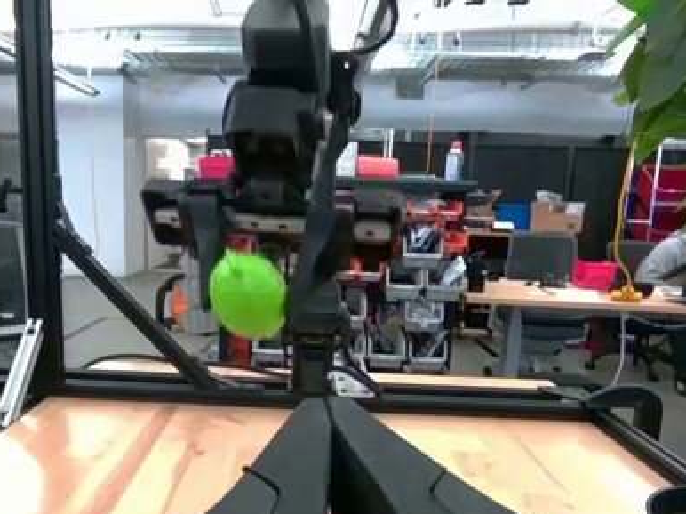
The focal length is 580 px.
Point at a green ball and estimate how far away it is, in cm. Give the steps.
Position in the image: (247, 281)
Opposite edges: (244, 336), (249, 255)
Size in the image = sqrt((249 - 244)^2 + (336 - 255)^2) = 81 px
Physical size: about 5.0 cm
Depth = focal length * physical size / size in the image = 580 * 5.0 / 81 = 35.8 cm
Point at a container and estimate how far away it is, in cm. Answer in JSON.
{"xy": [510, 212], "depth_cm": 395.4}
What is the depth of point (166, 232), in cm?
42.5
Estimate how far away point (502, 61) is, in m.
4.502
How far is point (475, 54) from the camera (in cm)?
448.5
